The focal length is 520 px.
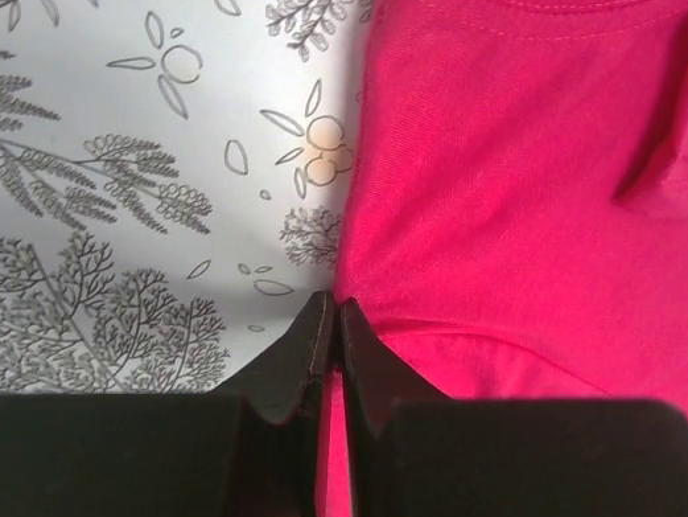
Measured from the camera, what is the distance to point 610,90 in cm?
14.1

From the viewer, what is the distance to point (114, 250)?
0.13m

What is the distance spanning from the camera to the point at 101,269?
0.417 feet

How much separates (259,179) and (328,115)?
0.02 meters

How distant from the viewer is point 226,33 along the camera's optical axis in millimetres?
110

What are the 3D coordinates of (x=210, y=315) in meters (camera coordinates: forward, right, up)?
(0.143, -0.037, -0.016)

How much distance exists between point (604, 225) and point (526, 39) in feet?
0.23

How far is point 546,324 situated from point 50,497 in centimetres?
17.1

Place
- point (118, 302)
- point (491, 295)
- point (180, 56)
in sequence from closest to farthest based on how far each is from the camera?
1. point (180, 56)
2. point (118, 302)
3. point (491, 295)

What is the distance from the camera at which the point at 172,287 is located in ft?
0.44

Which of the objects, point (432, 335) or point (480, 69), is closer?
point (480, 69)

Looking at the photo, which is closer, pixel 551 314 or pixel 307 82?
pixel 307 82

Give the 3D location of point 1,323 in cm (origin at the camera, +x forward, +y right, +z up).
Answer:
(12.6, -8.5, -1.6)

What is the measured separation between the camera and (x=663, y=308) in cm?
19.4

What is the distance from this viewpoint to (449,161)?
137mm

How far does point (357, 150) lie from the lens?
0.13m

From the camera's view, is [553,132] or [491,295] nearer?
[553,132]

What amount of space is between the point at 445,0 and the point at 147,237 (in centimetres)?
9.0

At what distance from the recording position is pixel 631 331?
19.4 centimetres

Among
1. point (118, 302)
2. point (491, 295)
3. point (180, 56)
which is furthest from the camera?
point (491, 295)

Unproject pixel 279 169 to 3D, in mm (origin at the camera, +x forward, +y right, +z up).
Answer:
(128, -16, 22)

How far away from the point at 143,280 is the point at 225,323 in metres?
0.03

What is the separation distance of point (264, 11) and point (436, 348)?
10.9 cm
